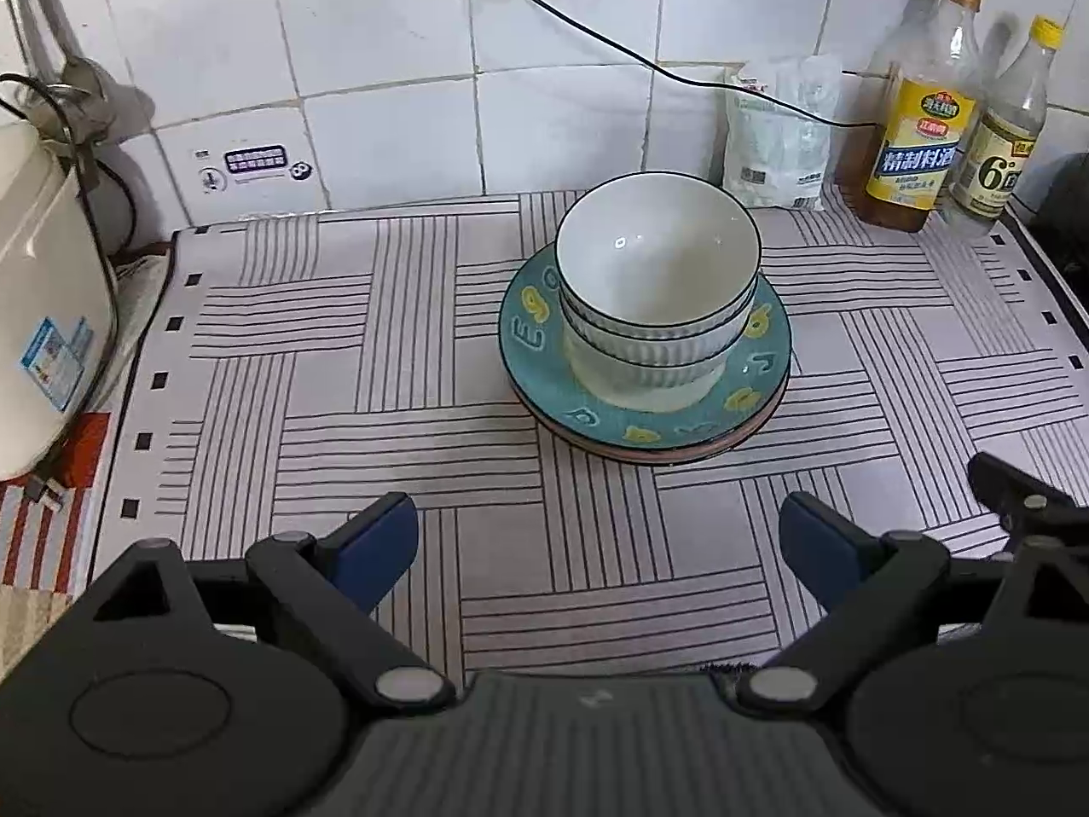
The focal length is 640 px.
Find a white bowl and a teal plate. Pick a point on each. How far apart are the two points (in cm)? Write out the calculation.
White bowl: pixel (657, 254), depth ≈ 39.9 cm
Teal plate: pixel (530, 315), depth ≈ 44.5 cm
Difference across the image ≈ 9.2 cm
Depth difference = 44.5 - 39.9 = 4.6 cm
Total distance = sqrt(difference across the image^2 + depth difference^2) = sqrt(9.2^2 + 4.6^2) = 10.3 cm
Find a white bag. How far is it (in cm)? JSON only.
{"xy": [776, 150], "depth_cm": 51.8}
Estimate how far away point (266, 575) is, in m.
0.082
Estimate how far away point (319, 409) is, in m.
0.428
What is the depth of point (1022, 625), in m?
0.061
